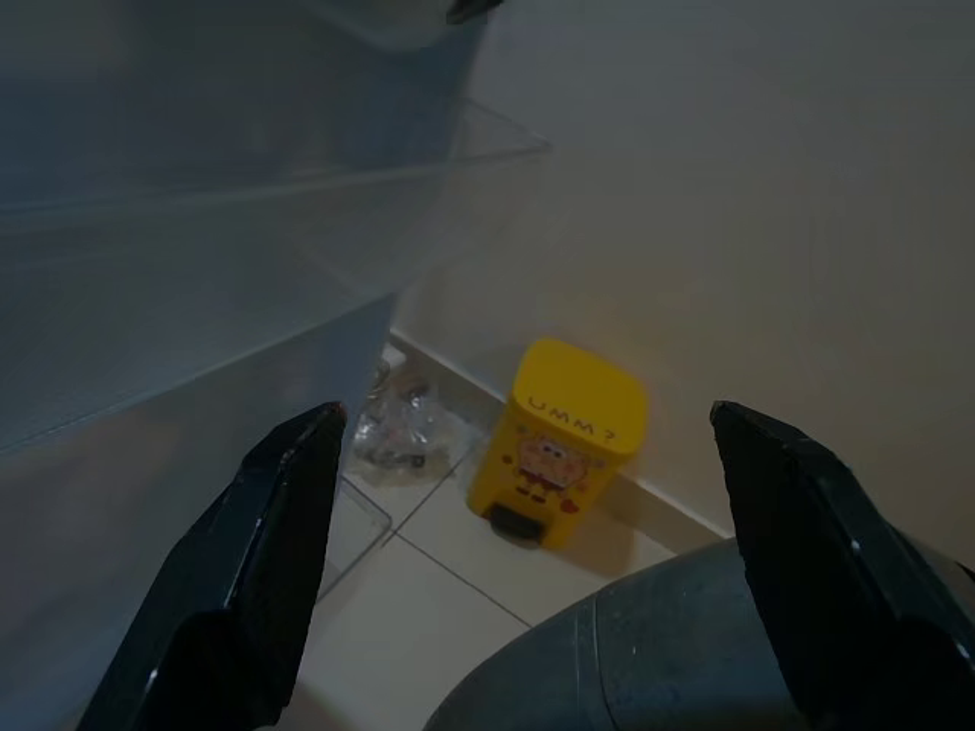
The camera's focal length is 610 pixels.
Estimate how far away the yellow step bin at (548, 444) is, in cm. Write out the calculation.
Real size: about 20.5 cm
Edge pixels: (498, 423), (619, 473)
Size in the image = sqrt((619 - 498)^2 + (473 - 423)^2) = 131 px
Depth = focal length * real size / size in the image = 610 * 20.5 / 131 = 95.5 cm
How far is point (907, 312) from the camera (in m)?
0.866
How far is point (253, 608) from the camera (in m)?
0.070
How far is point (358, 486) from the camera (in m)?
1.039
